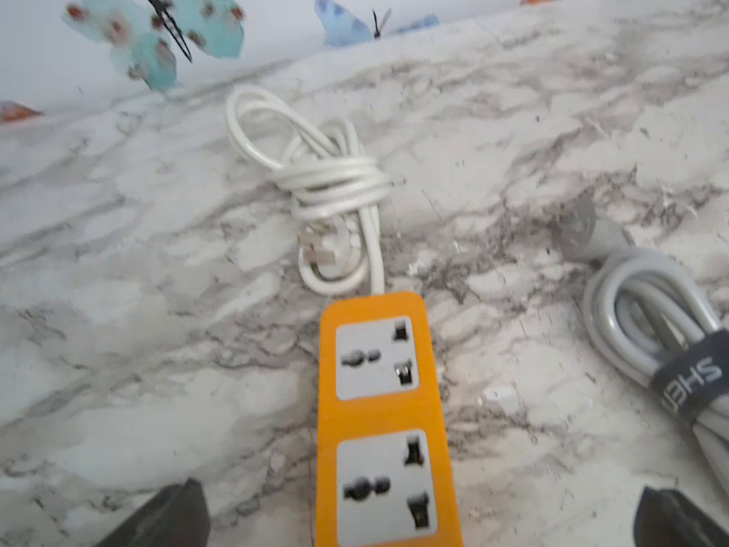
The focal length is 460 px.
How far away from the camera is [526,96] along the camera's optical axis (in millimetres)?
377

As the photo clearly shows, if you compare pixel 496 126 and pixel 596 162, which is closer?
pixel 596 162

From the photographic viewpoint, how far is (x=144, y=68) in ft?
1.521

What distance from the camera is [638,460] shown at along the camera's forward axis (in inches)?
7.50

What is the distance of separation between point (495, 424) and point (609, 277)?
82 millimetres

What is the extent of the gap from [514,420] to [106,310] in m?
0.235

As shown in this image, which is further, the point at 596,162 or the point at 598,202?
the point at 596,162

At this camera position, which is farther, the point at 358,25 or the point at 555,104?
the point at 358,25

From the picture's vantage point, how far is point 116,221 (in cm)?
34.2

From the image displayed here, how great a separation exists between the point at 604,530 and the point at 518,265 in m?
0.132

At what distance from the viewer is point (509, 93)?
1.263 ft

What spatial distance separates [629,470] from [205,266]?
25.1 centimetres

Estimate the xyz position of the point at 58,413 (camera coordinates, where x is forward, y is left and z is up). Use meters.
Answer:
(0.252, 0.148, -0.063)

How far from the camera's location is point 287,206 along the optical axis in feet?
1.072

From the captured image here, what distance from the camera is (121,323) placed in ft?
0.928

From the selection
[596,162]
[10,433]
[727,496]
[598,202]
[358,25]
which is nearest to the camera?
[727,496]

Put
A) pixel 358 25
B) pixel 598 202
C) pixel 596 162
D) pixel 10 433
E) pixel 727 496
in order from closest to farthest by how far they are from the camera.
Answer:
pixel 727 496
pixel 10 433
pixel 598 202
pixel 596 162
pixel 358 25

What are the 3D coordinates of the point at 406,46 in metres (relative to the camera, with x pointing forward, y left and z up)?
(0.463, -0.045, 0.218)

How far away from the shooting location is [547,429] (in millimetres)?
205

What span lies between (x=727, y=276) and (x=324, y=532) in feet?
0.788

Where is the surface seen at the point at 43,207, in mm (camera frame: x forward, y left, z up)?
(365, 230, 46)

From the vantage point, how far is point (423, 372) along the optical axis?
19.4 centimetres

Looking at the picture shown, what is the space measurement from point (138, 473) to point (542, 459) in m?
0.178
